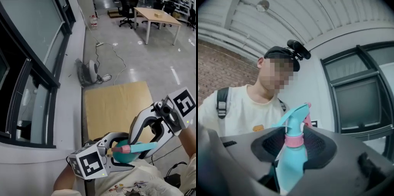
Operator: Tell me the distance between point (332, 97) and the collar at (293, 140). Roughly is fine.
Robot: Approximately 934 mm.
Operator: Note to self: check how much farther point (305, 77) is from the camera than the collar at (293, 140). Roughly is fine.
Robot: Approximately 950 mm.
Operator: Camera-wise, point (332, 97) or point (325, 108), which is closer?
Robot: Point (325, 108).
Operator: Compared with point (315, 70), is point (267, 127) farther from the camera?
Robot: No.
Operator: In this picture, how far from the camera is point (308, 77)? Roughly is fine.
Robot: Approximately 990 mm.
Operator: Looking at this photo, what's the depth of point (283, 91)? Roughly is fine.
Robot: Approximately 1408 mm.
